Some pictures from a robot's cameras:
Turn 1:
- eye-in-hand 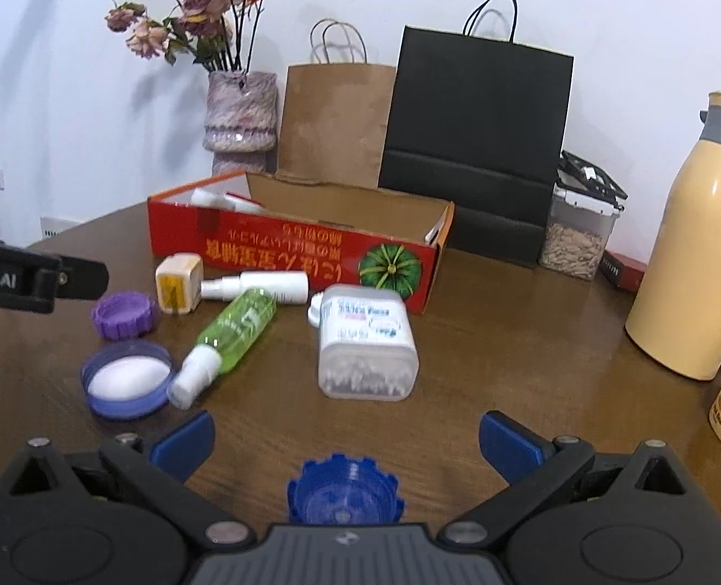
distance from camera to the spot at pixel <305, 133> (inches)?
25.6
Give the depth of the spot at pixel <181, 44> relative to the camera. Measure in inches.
22.1
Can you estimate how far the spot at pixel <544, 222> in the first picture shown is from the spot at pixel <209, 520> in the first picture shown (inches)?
22.5
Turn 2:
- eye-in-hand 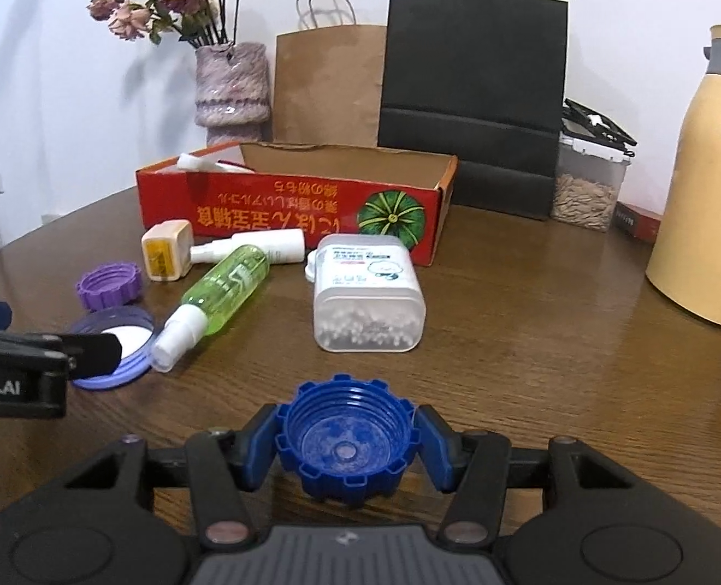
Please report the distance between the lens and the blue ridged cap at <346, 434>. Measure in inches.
5.3
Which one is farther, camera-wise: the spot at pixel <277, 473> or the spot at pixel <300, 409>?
spot at pixel <277, 473>
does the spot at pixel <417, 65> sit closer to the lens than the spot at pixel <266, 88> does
yep
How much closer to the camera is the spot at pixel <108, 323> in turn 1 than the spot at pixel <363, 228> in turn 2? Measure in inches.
3.2
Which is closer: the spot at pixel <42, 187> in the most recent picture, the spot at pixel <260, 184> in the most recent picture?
spot at pixel <260, 184> in the most recent picture
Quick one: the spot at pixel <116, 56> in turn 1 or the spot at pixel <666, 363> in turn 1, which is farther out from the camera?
spot at pixel <116, 56> in turn 1
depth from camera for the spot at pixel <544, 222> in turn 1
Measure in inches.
20.9
